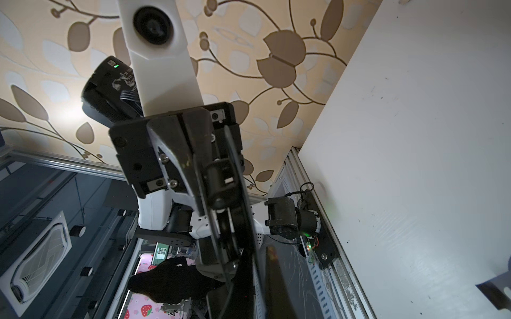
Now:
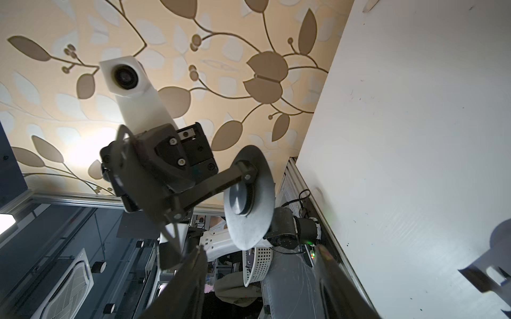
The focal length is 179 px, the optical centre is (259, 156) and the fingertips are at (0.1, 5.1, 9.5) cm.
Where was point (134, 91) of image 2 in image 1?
[165, 53]
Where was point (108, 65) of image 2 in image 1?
[132, 6]
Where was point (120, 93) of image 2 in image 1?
[141, 50]
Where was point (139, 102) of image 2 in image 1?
[164, 67]
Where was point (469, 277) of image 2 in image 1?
[486, 293]
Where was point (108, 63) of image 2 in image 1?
[132, 7]
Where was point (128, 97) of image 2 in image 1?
[148, 58]
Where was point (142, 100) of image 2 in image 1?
[169, 65]
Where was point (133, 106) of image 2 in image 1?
[154, 72]
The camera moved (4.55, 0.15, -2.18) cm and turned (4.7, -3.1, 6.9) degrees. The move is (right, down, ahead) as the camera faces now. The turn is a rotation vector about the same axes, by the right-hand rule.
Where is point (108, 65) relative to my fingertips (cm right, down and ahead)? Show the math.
Same point in image 1: (132, 6)
Lens distortion: small
With the camera's turn undone = (132, 6) rotated by (-4.7, 3.1, -6.9) degrees = (138, 48)
Shift in x = 138 - 108 = 30 px
Pixels from centre = 138 - 259 = -121 px
Depth = (focal length * move right - pixels from centre * move ahead) / shift = (179 * 4.55 - (-121) * (-2.18)) / 30 = (814.45 - 263.78) / 30 = 550.67 / 30 = 18.4 cm
Right of the camera ≈ -15.6 cm
Down from the camera ≈ -8.7 cm
Offset = (right, down, depth) - fingertips = (-15.6, -8.7, 18.4) - (0.1, 5.1, 9.5) = (-15.7, -13.8, 8.9) cm
Is that point where the fingertips would close? no
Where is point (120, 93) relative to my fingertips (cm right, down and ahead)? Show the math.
Same point in image 1: (141, 50)
Lens distortion: small
With the camera's turn undone = (141, 50) rotated by (-4.7, 3.1, -6.9) degrees = (149, 85)
Shift in x = 149 - 120 = 29 px
Pixels from centre = 149 - 259 = -110 px
Depth = (focal length * move right - pixels from centre * move ahead) / shift = (179 * 4.55 - (-110) * (-2.18)) / 29 = (814.45 - 239.8) / 29 = 574.65 / 29 = 19.8 cm
Right of the camera ≈ -15.4 cm
Down from the camera ≈ -6.5 cm
Offset = (right, down, depth) - fingertips = (-15.4, -6.5, 19.8) - (0.1, 5.1, 9.5) = (-15.5, -11.6, 10.3) cm
Is that point where the fingertips would close? no
